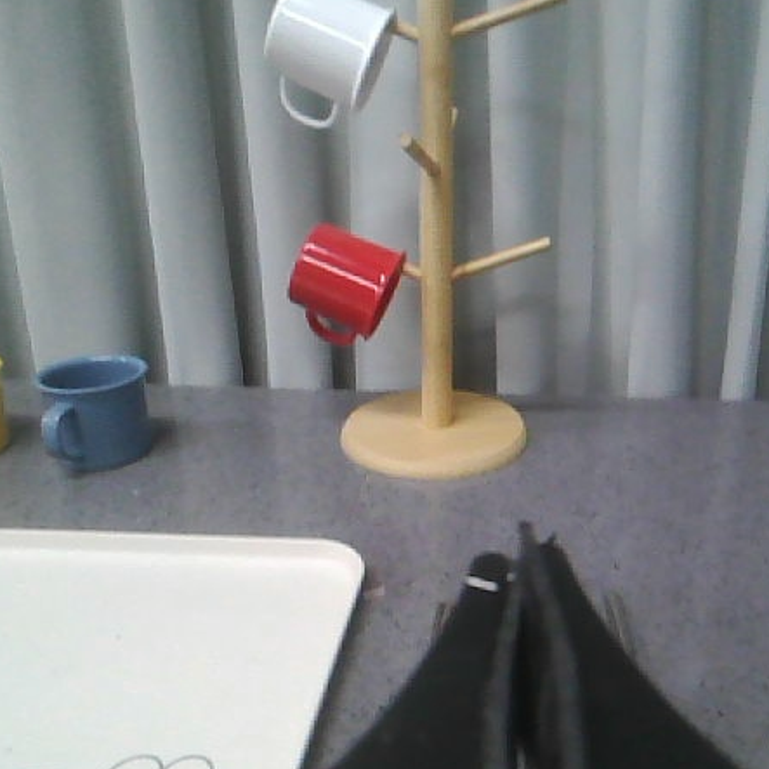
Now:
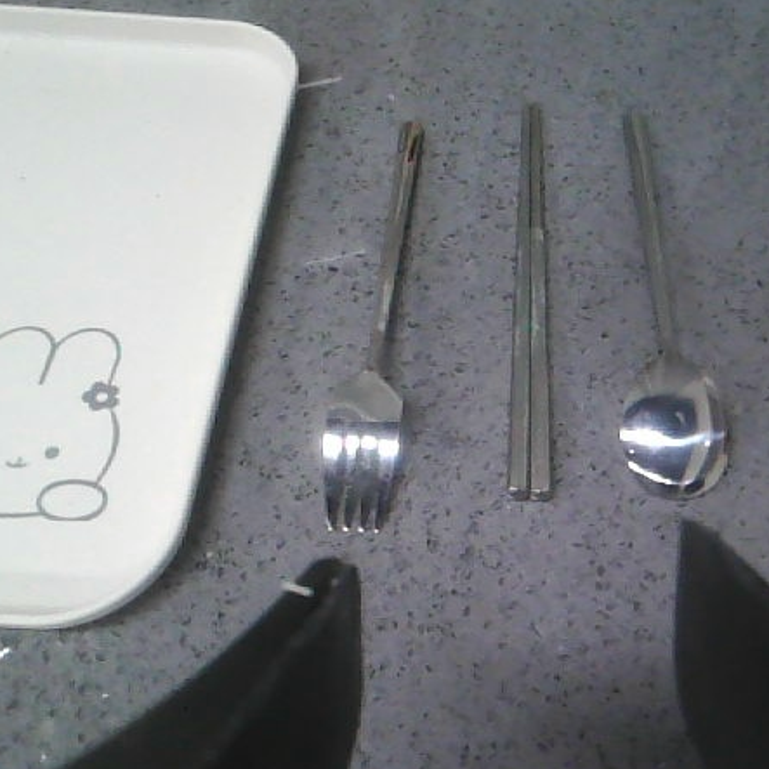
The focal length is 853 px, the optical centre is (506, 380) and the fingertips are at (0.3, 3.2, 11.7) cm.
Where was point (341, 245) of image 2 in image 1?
[388, 690]
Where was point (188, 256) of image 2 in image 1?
[272, 699]
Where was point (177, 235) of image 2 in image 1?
[265, 685]
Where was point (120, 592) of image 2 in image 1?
out of view
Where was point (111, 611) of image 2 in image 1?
out of view
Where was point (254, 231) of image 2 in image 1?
[324, 679]
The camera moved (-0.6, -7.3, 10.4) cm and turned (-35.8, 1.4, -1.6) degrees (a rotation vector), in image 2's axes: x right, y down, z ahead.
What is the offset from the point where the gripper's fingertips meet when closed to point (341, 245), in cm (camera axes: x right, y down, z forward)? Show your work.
Match in image 1: (388, 690)
Lens distortion: small
With the camera's turn undone = (388, 690) rotated by (35.8, -1.4, 1.6) degrees = (368, 135)
Disparity in y = 135 - 245 = -110 px
Pixels from centre = 135 - 380 = -245 px
Depth = (focal length * move down - pixels from centre * move ahead) / disparity = (853 * (-7.3) - (-245) * 10.4) / (-110) = (-6226.9 - (-2548)) / (-110) = -3678.9 / (-110) = 33.4 cm
Right of the camera = (x - centre x) * depth / focal length = (341 - 506) * 33.4 / 853 = -6.5 cm
Down from the camera = (y - centre y) * depth / focal length = (245 - 380) * 33.4 / 853 = -5.3 cm
Offset = (right, down, depth) - fingertips = (-6.5, -5.3, 33.4) - (0.3, 3.2, 11.7) = (-6.8, -8.5, 21.7) cm
Is that point where the fingertips would close? no
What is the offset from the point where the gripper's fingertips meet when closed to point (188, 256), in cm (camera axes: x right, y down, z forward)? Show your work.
Match in image 1: (272, 699)
Lens distortion: small
With the camera's turn undone = (272, 699) rotated by (35.8, -1.4, 1.6) degrees = (254, 140)
Disparity in y = 140 - 256 = -116 px
Pixels from centre = 140 - 380 = -240 px
Depth = (focal length * move down - pixels from centre * move ahead) / disparity = (853 * (-7.3) - (-240) * 10.4) / (-116) = (-6226.9 - (-2496)) / (-116) = -3730.9 / (-116) = 32.2 cm
Right of the camera = (x - centre x) * depth / focal length = (188 - 506) * 32.2 / 853 = -12.0 cm
Down from the camera = (y - centre y) * depth / focal length = (256 - 380) * 32.2 / 853 = -4.7 cm
Offset = (right, down, depth) - fingertips = (-12.0, -4.7, 32.2) - (0.3, 3.2, 11.7) = (-12.3, -7.9, 20.5) cm
Is that point where the fingertips would close? no
